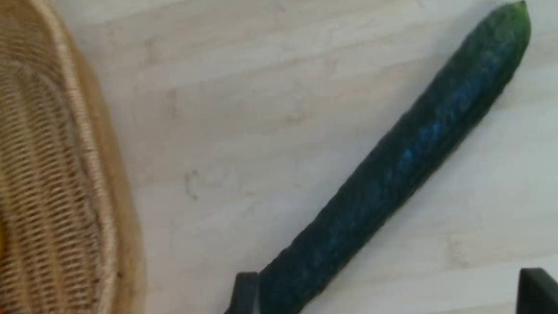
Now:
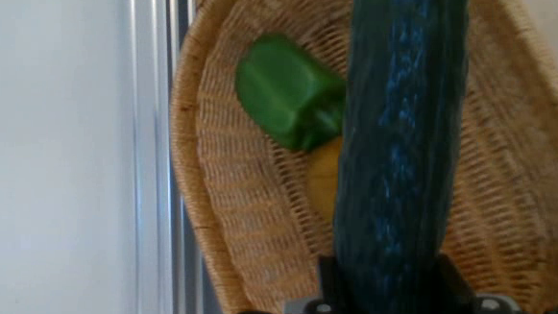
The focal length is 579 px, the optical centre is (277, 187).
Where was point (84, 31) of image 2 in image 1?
out of view
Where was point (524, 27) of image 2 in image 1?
[70, 86]
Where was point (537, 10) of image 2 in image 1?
[131, 87]
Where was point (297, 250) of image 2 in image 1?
out of view
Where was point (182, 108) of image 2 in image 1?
out of view
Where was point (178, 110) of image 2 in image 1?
out of view
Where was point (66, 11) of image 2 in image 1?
out of view
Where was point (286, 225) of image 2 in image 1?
out of view
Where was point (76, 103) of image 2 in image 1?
out of view
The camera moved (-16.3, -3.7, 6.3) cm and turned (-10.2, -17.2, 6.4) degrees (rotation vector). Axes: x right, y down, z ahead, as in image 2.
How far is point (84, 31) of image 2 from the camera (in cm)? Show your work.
In image 1: out of view, so can't triangulate
Depth ≈ 62.3 cm
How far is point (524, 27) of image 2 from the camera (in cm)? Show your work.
In image 1: (70, 86)
Lens distortion: small
With the camera's turn undone = (70, 86) rotated by (10.2, 17.2, -6.4) degrees = (232, -1)
Disparity in x = 232 - 524 = -292 px
Pixels from centre = 232 - 277 = -45 px
Depth = (focal length * move right - pixels from centre * move ahead) / disparity = (579 * (-16.3) - (-45) * 6.3) / (-292) = (-9437.7 - (-283.5)) / (-292) = -9154.2 / (-292) = 31.4 cm
